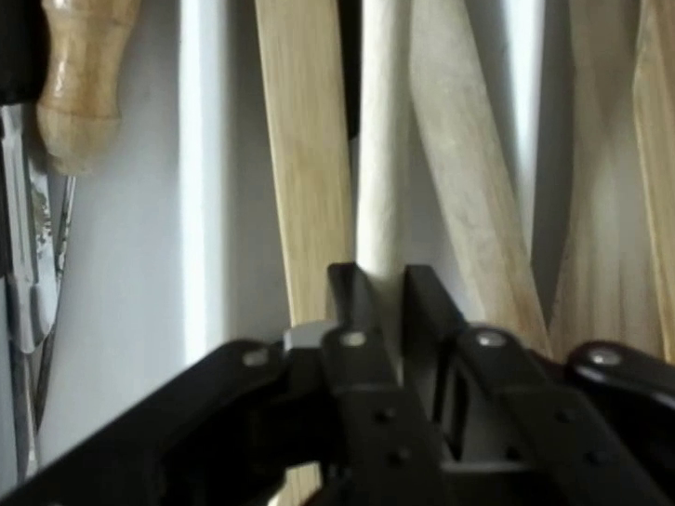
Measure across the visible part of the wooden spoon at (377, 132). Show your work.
Actual size ≈ 1.2 cm
Opposite edges: (359, 132), (407, 133)
Size in the image = sqrt((407 - 359)^2 + (133 - 132)^2) = 48 px
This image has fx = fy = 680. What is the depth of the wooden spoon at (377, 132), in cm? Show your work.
Distance = focal length * actual size / size in the image = 680 * 1.2 / 48 = 17.0 cm
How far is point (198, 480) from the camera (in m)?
0.10
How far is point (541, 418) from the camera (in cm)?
9.7
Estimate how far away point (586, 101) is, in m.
0.22
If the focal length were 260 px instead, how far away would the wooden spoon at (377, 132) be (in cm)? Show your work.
Distance = focal length * actual size / size in the image = 260 * 1.2 / 48 = 6.5 cm
